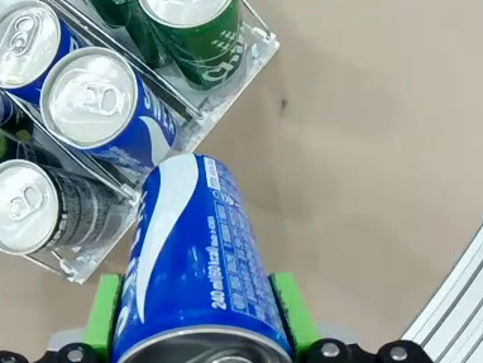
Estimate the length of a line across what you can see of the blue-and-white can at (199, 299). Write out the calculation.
Actual span ~ 4.4 cm
Edges: (119, 299), (276, 299)
Span in the image = 276 - 119 = 157 px
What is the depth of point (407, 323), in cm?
31.5
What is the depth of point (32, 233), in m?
0.23
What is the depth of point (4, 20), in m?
0.24
